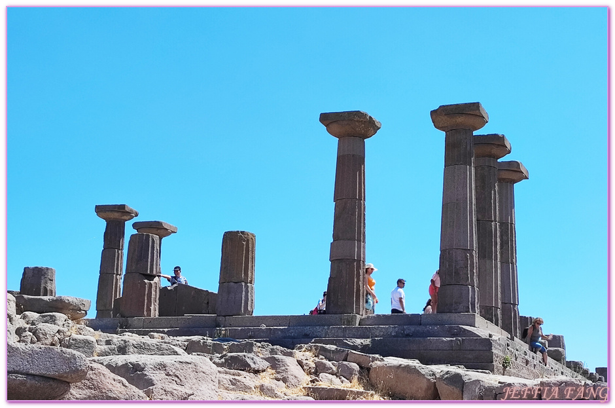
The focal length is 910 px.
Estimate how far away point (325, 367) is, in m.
15.469
